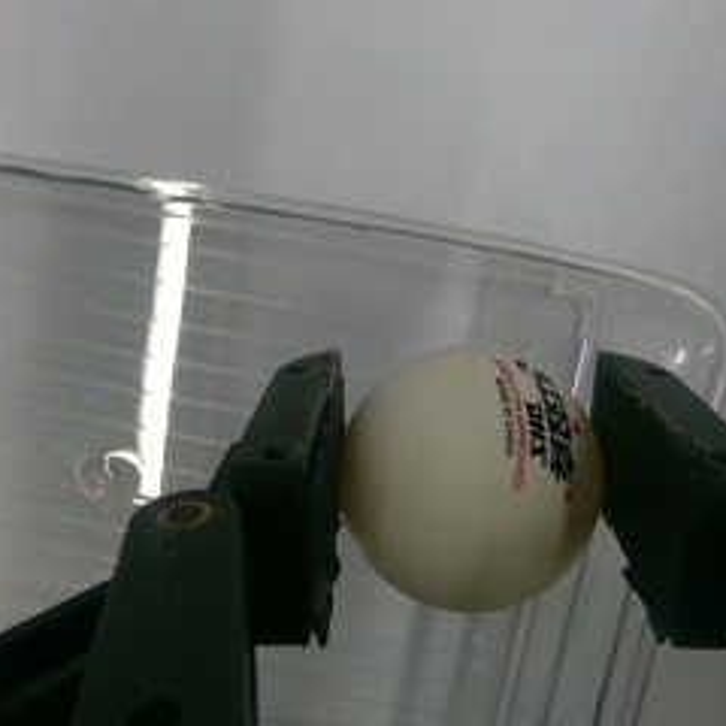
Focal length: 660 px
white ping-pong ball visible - yes
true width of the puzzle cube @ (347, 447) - not in view
